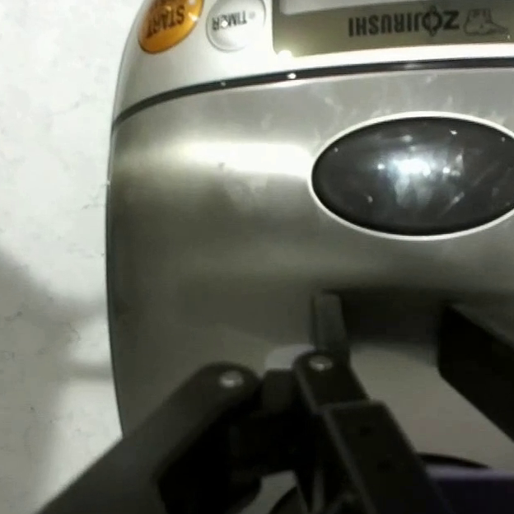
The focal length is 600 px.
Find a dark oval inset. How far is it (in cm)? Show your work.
Location: (418, 176)
Opposite edges: (423, 118), (423, 235)
Apparent size = 235 - 118 = 117 px
Actual size: about 3.1 cm
Distance from the camera = focal length * actual size / apparent size = 600 * 3.1 / 117 = 15.9 cm
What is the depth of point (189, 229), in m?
0.18
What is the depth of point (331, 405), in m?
0.10
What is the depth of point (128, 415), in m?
0.22
